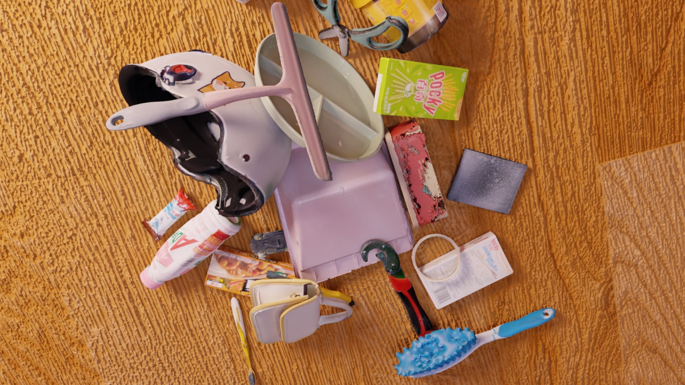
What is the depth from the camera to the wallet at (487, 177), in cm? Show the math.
Edges: (455, 173), (517, 191)
Real size across the line of sight: about 11.4 cm
Size in pixels = sqrt((517 - 455)^2 + (191 - 173)^2) = 65 px
Focal length: about 490 px
Depth = focal length * real size / size in pixels = 490 * 11.4 / 65 = 85.9 cm
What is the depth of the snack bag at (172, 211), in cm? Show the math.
Edges: (148, 232), (188, 198)
Real size across the line of sight: about 9.1 cm
Size in pixels = sqrt((188 - 148)^2 + (232 - 198)^2) = 52 px
Depth = focal length * real size / size in pixels = 490 * 9.1 / 52 = 85.8 cm
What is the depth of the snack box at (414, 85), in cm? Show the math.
Edges: (376, 85), (463, 97)
Real size across the line of sight: about 14.0 cm
Size in pixels = sqrt((463 - 376)^2 + (97 - 85)^2) = 88 px
Depth = focal length * real size / size in pixels = 490 * 14.0 / 88 = 78.0 cm
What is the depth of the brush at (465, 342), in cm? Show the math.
Edges: (403, 376), (548, 308)
Real size across the line of sight: about 30.1 cm
Size in pixels = sqrt((548 - 403)^2 + (376 - 308)^2) = 160 px
Depth = focal length * real size / size in pixels = 490 * 30.1 / 160 = 92.2 cm
